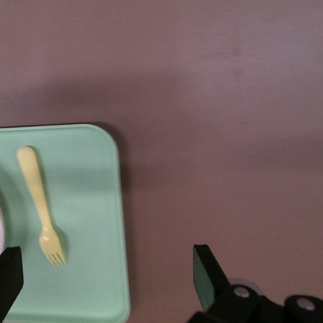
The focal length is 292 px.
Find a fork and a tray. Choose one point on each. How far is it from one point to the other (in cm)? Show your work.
Fork: pixel (40, 205), depth ≈ 35.2 cm
Tray: pixel (88, 188), depth ≈ 34.1 cm
Difference in the image plane ≈ 6.3 cm
Depth difference = 35.2 - 34.1 = 1.1 cm
Straight-line distance = sqrt(difference in the image plane^2 + depth difference^2) = sqrt(6.3^2 + 1.1^2) = 6.4 cm
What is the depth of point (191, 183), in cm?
32.4
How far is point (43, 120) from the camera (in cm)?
33.2
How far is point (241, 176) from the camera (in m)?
0.315
